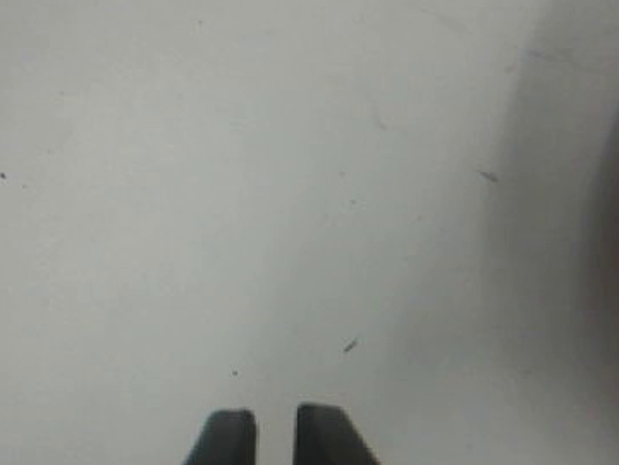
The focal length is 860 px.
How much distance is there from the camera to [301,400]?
22.1cm

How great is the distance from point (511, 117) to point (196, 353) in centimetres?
9.8

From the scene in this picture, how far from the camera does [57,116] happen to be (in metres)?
0.22

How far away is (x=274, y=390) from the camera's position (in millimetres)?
221

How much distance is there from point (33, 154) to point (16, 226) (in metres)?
0.02

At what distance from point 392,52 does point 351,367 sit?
79 millimetres

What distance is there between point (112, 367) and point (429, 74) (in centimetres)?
11.0

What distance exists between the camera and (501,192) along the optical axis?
21.1cm

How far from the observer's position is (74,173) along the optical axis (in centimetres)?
21.9

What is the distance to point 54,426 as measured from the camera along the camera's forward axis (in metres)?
0.23

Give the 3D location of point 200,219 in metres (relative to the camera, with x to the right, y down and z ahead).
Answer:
(-0.028, -0.003, 0.218)

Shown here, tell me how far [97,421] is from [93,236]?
4.9 cm

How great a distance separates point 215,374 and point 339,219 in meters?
0.05

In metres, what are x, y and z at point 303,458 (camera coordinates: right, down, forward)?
(-0.001, 0.027, 0.102)

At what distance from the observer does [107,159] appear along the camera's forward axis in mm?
218

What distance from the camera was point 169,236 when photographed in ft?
0.72

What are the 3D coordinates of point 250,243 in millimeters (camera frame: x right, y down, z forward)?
(-15, 3, 218)

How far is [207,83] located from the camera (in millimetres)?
214
